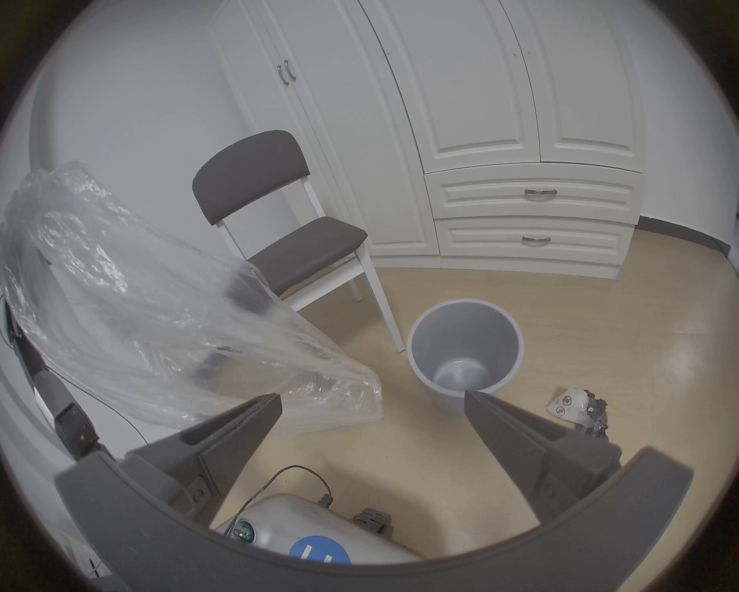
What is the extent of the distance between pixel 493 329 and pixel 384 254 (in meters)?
0.715

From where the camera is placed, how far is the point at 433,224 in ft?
2.554

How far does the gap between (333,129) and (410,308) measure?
798 millimetres

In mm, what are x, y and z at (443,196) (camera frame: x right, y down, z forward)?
(275, -371, 670)

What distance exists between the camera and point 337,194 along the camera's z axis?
0.882 metres

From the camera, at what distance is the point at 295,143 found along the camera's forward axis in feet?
1.771

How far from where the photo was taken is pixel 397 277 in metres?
1.003

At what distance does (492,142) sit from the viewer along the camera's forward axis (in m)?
0.463

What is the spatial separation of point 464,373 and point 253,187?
878 millimetres

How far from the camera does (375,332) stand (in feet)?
2.569

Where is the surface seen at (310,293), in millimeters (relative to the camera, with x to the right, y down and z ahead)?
(-131, -7, 430)

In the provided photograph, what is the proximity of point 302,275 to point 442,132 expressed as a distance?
0.628 metres

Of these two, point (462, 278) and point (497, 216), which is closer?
point (497, 216)

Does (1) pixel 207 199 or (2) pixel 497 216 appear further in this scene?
(2) pixel 497 216

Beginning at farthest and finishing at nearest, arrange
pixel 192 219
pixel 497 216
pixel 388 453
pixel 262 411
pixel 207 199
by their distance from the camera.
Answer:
pixel 192 219 > pixel 497 216 > pixel 207 199 > pixel 388 453 > pixel 262 411

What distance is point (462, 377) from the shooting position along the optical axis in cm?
52.9

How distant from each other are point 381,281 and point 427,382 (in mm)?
740

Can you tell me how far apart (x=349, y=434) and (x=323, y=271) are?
0.470 meters

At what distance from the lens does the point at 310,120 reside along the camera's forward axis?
2.123ft

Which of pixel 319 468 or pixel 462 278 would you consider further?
pixel 462 278

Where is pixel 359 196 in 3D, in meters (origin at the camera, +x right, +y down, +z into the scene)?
(-0.046, -0.448, 0.840)

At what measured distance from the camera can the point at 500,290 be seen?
27.91 inches

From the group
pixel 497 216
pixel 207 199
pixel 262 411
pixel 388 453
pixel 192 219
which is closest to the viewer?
pixel 262 411
